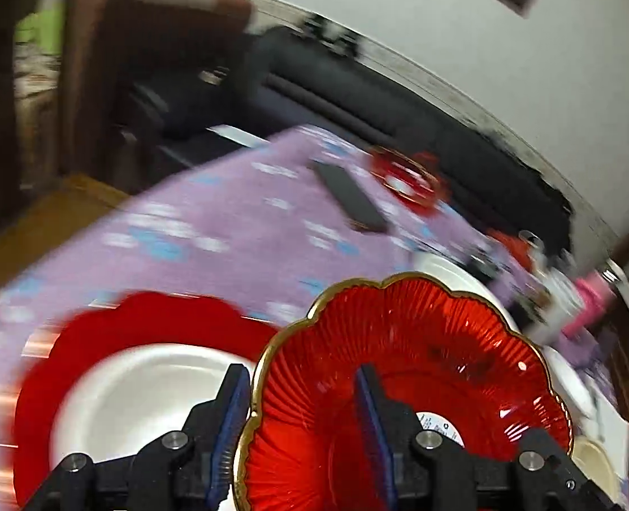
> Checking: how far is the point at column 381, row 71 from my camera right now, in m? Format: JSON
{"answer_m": 1.504}
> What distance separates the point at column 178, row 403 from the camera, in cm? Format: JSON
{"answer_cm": 16.0}
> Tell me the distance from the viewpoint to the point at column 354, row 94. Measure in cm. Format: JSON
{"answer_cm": 136.6}
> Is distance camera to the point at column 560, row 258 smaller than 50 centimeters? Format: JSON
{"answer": false}
